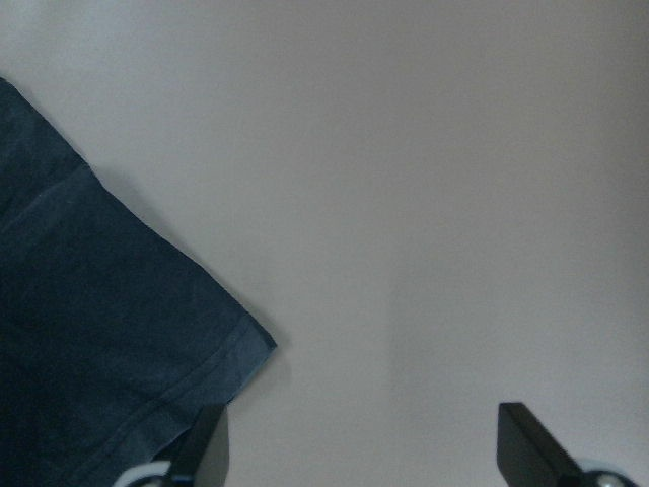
Between the spot at (545, 448) and the spot at (529, 225), the nearer to the camera turns out to be the spot at (545, 448).
The spot at (401, 213) lies at roughly 31 cm from the camera.
The depth of the spot at (543, 306) is 30 cm.
The range from the camera to the spot at (435, 209) is 31 cm.
As the crow flies, the spot at (619, 287) to the spot at (401, 213) is 15 cm.
Relative to the camera, the spot at (280, 215) sits at a depth of 31 cm.
A string stretched from the spot at (545, 448) to the spot at (435, 209) would measure 21 cm.
As the crow flies, the spot at (529, 225) to the spot at (543, 306) is 5 cm.
